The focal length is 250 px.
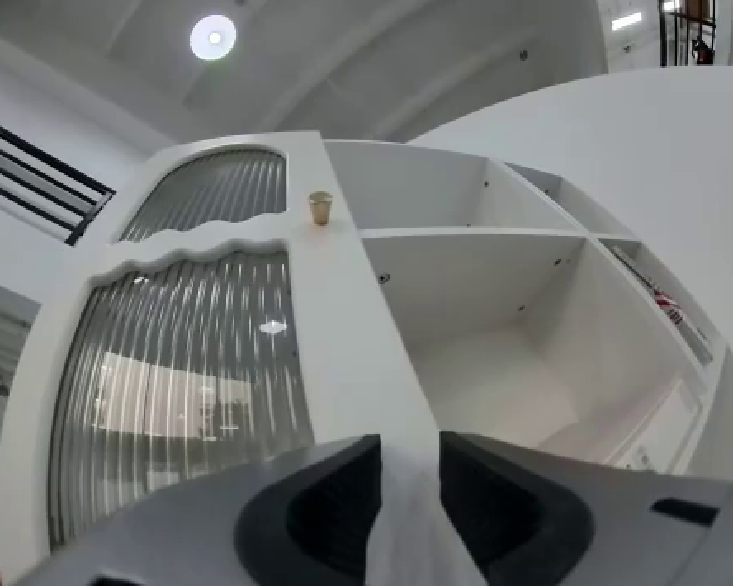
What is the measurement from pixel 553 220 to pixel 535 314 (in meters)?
0.19

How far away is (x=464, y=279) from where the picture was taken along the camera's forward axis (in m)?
0.32

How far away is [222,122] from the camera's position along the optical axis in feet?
10.67

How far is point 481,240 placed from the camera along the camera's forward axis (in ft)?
0.89

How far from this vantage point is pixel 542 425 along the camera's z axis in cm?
33.1

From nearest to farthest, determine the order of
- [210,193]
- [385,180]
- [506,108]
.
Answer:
[210,193] → [385,180] → [506,108]

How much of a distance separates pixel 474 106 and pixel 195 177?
16.938 feet

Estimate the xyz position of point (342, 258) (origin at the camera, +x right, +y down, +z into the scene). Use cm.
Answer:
(-1.5, -2.2, 16.0)

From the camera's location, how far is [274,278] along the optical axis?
0.17m

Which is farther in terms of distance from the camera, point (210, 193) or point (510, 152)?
point (510, 152)

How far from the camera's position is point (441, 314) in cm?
36.1

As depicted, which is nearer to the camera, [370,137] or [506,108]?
[506,108]

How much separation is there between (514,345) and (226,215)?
501 millimetres

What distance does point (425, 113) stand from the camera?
3.79 meters

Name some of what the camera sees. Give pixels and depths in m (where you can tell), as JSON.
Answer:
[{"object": "small knob", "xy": [319, 208], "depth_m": 0.179}, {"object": "door", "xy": [175, 390]}]

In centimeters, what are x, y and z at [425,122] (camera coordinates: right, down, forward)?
(92.5, -300.9, 390.8)

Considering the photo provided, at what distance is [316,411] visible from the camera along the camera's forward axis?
0.12 meters

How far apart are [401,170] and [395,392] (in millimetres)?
496
